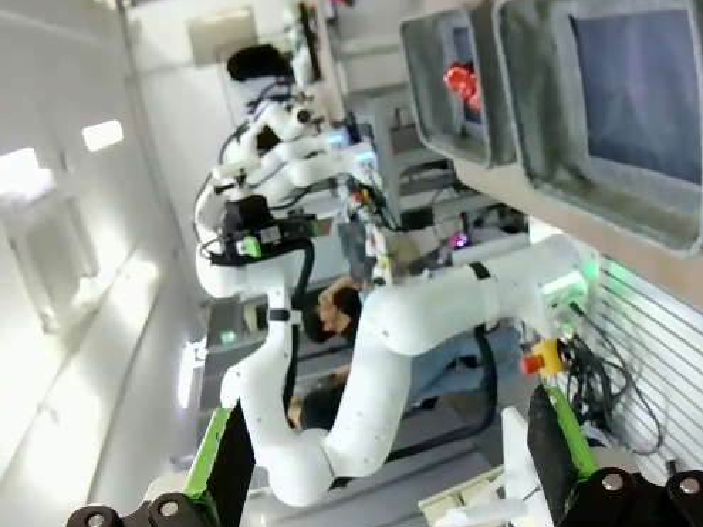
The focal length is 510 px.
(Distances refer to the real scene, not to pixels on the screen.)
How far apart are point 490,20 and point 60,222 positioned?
3119 millimetres

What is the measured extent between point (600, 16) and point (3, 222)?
8.915 feet

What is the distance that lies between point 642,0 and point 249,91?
619.1cm

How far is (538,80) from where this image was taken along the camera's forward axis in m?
0.54

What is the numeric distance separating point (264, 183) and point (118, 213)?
246.9 centimetres

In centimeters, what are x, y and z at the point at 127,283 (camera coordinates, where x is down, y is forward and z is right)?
(15.5, 395.2, -181.9)

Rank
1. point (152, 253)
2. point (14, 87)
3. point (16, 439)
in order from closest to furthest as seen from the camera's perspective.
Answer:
point (16, 439), point (14, 87), point (152, 253)

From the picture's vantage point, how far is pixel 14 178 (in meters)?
2.45

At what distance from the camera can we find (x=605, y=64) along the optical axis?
461 mm

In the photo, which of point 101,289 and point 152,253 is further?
point 152,253

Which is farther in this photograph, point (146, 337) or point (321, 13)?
point (146, 337)

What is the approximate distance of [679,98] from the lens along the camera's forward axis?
0.38 meters

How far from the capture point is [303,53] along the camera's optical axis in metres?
2.32

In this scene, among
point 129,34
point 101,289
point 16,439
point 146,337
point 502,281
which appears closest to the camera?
point 502,281

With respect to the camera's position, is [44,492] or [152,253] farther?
[152,253]

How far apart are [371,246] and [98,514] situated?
2.43m

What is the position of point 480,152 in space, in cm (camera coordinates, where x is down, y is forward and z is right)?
(-16.3, 73.8, 18.9)

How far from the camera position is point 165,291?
5033mm

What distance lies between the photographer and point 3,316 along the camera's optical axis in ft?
6.76

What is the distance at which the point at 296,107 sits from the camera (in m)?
2.26

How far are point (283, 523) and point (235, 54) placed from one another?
16.679 ft

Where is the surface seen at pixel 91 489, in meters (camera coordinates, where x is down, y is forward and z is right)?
(1.239, 2.446, -1.454)

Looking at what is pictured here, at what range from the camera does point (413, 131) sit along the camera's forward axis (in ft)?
7.37
